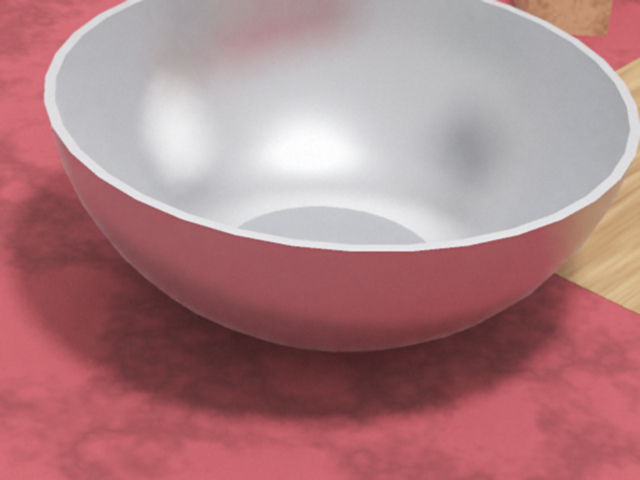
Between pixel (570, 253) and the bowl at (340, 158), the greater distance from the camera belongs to the bowl at (340, 158).
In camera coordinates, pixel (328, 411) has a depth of 0.516m.
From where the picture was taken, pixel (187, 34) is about 0.601m away.
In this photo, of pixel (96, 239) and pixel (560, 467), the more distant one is pixel (96, 239).
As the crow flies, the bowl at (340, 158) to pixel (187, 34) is 0.066m.
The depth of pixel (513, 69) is 0.599m.
